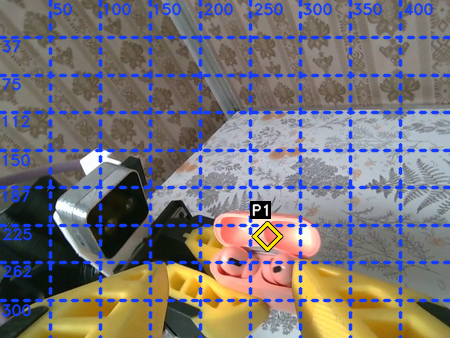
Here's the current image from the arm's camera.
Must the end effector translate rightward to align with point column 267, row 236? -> yes
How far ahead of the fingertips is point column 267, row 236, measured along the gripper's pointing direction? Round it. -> Around 0.05 m to go.
